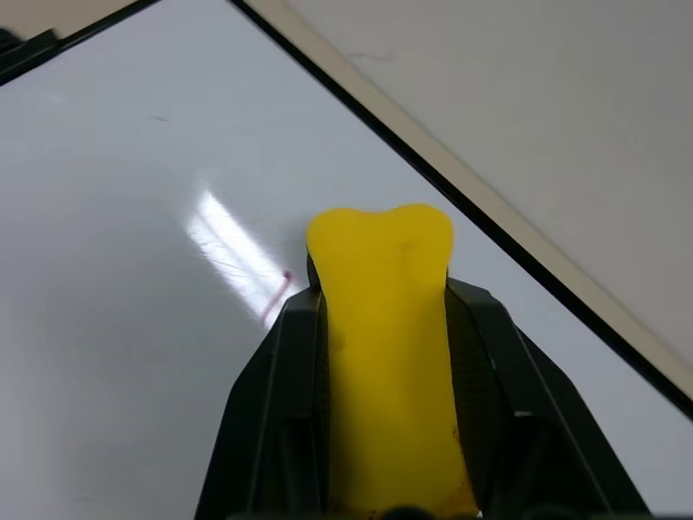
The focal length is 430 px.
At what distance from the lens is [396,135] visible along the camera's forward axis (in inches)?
5.52

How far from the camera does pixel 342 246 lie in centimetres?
9.7

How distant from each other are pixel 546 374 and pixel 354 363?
35 millimetres

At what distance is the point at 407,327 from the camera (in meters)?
0.090

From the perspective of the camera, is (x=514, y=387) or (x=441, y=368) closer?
(x=514, y=387)

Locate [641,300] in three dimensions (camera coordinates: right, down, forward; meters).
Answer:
(0.088, 0.012, 0.123)

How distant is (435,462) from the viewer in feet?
0.259

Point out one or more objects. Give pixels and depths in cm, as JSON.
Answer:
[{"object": "eraser", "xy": [384, 346], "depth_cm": 8.8}, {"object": "drawings", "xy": [275, 294], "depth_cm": 12.2}]

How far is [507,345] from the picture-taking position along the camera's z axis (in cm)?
6.9

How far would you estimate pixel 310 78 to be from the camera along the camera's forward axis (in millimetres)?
141

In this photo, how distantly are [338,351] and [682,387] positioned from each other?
0.100m

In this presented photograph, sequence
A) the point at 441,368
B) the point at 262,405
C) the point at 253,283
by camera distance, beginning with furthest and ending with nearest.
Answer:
the point at 253,283, the point at 441,368, the point at 262,405

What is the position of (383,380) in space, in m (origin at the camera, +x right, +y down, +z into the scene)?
(0.009, 0.024, 0.085)

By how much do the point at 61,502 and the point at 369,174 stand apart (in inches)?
4.56

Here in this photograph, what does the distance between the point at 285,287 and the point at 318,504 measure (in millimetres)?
67

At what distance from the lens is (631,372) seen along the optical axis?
0.111 m

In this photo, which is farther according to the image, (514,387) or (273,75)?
(273,75)

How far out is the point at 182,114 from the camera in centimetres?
14.0
